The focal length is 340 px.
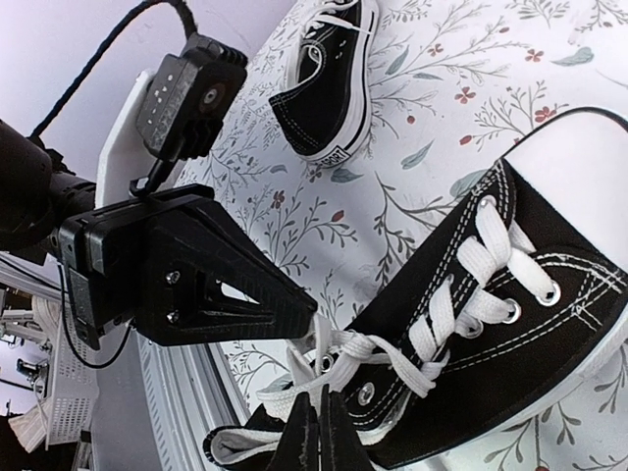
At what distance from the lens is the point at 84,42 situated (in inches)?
17.21

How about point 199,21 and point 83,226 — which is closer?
point 83,226

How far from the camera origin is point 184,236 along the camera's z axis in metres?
0.132

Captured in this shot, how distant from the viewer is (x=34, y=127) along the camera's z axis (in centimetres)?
45.2

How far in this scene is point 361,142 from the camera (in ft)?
0.794

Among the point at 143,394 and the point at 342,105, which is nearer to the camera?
the point at 342,105

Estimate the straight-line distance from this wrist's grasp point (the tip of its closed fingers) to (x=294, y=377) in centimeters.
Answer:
4.3

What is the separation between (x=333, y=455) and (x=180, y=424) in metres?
0.301

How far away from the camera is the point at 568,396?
96mm

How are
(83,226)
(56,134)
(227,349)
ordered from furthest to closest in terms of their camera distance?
(56,134) > (227,349) > (83,226)

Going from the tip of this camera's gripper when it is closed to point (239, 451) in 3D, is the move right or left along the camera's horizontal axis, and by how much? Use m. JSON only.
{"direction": "left", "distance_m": 0.040}

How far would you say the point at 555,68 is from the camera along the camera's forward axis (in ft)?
0.469

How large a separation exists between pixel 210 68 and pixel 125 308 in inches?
4.42

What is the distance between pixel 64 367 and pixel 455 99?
0.783m

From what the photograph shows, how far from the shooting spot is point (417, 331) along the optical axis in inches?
4.32

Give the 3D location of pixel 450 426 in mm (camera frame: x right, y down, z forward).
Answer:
(51, 73, 105)

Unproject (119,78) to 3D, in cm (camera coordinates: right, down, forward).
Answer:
(-36.6, -28.8, 50.4)

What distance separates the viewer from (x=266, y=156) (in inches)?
13.60

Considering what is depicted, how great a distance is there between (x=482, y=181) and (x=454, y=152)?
61 millimetres

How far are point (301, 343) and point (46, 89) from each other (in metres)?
0.650

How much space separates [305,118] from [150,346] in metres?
0.360

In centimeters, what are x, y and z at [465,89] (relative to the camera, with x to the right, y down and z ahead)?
(9.7, -9.3, 18.8)

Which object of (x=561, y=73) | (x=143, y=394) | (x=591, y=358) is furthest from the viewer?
(x=143, y=394)

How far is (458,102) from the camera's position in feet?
0.620

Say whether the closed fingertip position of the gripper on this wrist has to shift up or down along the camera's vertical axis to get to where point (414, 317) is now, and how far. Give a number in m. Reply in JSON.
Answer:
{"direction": "up", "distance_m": 0.019}

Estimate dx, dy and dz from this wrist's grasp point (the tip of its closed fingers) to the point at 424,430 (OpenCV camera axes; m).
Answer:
(0.042, 0.025, 0.018)

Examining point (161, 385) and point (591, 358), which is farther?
point (161, 385)
